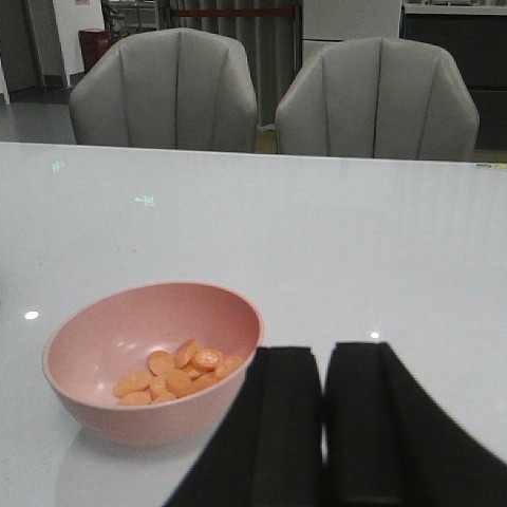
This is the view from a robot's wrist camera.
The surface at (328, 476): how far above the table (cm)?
18.9
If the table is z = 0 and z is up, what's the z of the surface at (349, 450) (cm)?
19.1
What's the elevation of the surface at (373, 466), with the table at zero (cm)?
19.1
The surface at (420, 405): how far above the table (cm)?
19.3
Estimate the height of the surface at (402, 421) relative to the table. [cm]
19.4
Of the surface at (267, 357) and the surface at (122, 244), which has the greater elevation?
surface at (267, 357)
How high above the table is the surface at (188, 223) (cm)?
0.0
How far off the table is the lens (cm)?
25.9
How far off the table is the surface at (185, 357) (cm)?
2.1
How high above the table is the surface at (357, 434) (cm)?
19.1
